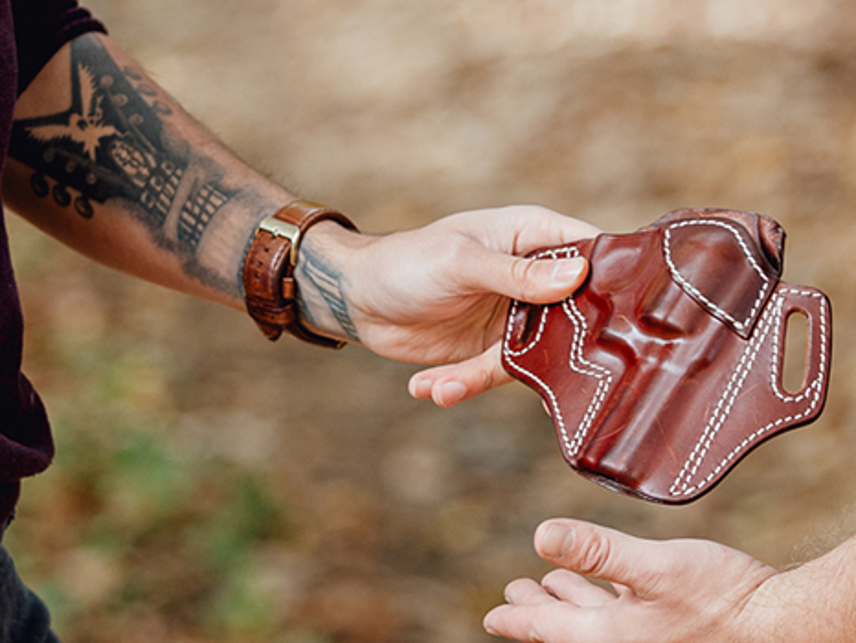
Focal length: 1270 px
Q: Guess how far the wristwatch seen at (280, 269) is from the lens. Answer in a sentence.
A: The depth of the wristwatch seen at (280, 269) is 58.4 cm.
